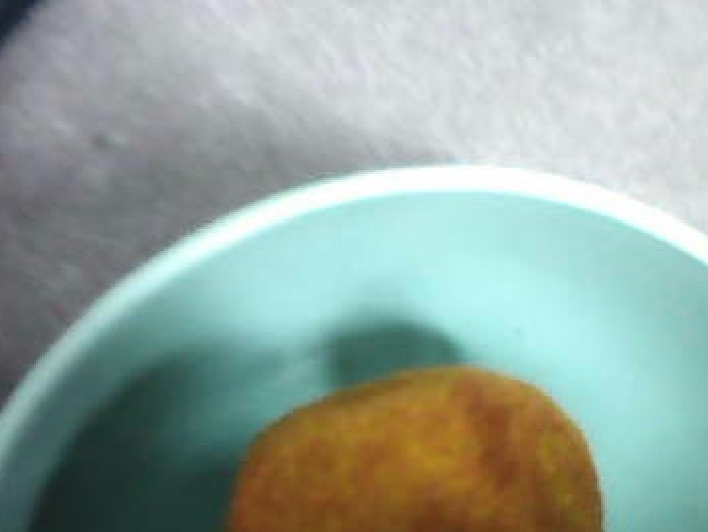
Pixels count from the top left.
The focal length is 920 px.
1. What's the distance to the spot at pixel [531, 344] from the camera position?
The spot at pixel [531, 344] sits about 14.8 cm away.
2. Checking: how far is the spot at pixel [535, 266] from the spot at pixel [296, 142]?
Just about 6.2 cm.
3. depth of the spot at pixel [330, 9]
About 18.4 cm.
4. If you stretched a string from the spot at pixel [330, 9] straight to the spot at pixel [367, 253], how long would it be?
Close to 7.3 cm.
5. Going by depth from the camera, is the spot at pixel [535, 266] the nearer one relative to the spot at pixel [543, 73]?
Yep
